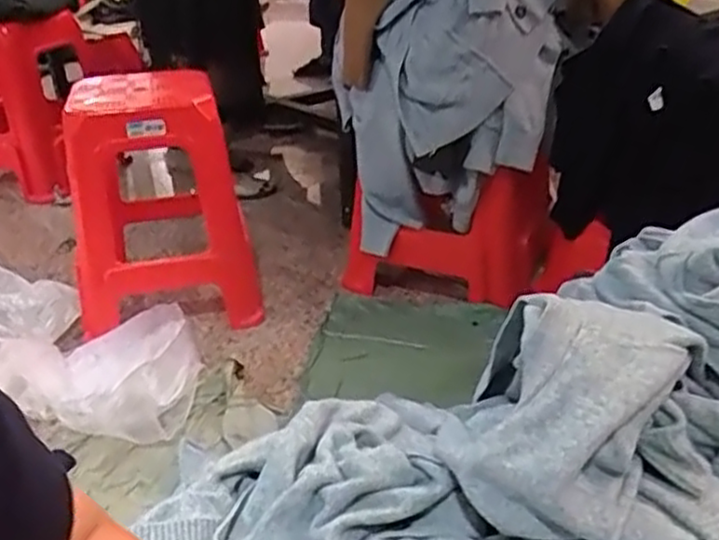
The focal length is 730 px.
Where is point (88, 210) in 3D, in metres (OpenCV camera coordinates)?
(-0.480, -0.105, 1.296)

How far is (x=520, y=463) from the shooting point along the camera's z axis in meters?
0.584

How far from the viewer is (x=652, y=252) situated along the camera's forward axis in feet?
2.990

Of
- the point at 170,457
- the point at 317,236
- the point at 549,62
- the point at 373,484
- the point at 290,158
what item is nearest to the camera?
the point at 373,484

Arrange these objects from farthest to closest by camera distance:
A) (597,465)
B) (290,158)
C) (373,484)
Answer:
(290,158) > (373,484) > (597,465)

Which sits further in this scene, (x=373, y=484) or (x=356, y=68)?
(x=356, y=68)

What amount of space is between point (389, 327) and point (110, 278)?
0.550m

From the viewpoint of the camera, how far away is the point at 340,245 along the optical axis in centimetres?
175.0

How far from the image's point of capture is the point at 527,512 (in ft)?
1.932

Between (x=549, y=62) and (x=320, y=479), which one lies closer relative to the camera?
(x=320, y=479)

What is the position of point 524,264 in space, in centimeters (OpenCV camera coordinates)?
(33.2, -1.0, 147.3)

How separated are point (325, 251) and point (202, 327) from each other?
39.8cm

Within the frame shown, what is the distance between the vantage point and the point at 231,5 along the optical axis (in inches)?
62.84

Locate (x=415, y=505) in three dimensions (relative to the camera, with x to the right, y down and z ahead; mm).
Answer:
(51, 213, 662)

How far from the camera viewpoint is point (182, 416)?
1190 mm

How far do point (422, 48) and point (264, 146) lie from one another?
123.2cm

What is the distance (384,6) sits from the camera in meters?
1.222

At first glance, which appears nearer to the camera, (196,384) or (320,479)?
(320,479)

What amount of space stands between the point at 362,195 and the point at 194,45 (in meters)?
0.544

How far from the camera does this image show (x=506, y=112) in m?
1.278

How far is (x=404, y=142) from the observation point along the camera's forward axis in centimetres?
131.9

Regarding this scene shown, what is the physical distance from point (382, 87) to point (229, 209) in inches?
13.91

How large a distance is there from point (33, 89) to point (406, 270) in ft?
3.568
